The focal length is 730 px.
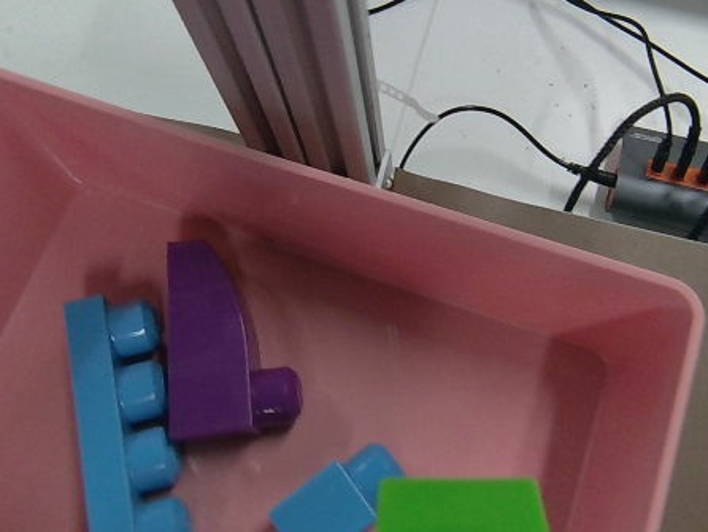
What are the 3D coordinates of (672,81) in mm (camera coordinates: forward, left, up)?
(522, -233, 135)

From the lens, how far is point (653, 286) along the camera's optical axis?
0.274m

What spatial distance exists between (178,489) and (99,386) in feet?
0.210

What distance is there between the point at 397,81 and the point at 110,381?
310mm

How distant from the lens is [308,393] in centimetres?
37.2

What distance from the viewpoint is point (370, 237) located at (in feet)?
1.103

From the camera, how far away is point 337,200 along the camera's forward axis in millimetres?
311

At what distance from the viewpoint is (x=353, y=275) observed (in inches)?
15.30

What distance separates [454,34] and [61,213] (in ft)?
1.031

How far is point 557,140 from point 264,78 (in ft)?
0.966

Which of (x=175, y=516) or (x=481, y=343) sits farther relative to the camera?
(x=481, y=343)

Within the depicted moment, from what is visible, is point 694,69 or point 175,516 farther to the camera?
point 694,69

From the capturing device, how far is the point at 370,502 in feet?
1.058

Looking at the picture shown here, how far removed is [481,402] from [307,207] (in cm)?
13.0

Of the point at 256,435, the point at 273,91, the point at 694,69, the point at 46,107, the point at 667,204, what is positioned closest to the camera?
the point at 273,91

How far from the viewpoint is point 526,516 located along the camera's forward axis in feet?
0.373

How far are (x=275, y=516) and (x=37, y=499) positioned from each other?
0.422ft

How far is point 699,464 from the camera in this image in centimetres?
34.4

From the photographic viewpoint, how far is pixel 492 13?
55.7 cm

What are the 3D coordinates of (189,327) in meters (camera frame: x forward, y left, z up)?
(0.355, 0.078, -0.029)

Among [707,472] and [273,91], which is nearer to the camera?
[273,91]

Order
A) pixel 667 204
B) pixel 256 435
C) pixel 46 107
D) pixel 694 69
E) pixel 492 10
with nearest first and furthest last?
pixel 46 107 < pixel 256 435 < pixel 667 204 < pixel 694 69 < pixel 492 10

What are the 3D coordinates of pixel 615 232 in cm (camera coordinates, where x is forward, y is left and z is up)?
(38.3, -13.9, 1.8)
